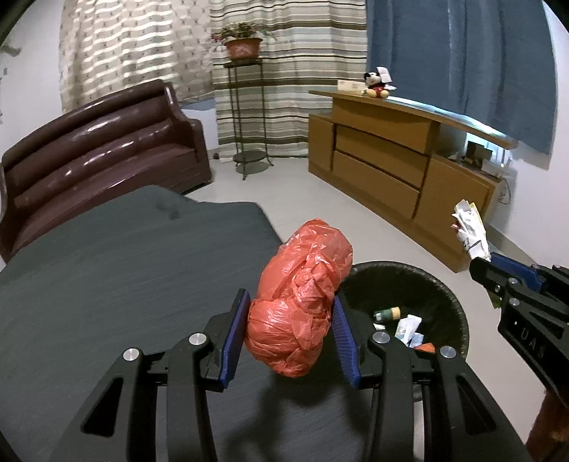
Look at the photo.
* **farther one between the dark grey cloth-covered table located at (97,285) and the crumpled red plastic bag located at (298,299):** The dark grey cloth-covered table.
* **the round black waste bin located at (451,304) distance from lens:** 288 millimeters.
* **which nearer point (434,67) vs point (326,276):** Point (326,276).
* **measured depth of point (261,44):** 1442 millimeters.
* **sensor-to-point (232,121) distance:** 1885 millimeters.
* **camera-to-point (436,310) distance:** 319 millimeters.
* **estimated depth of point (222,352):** 69 millimeters.
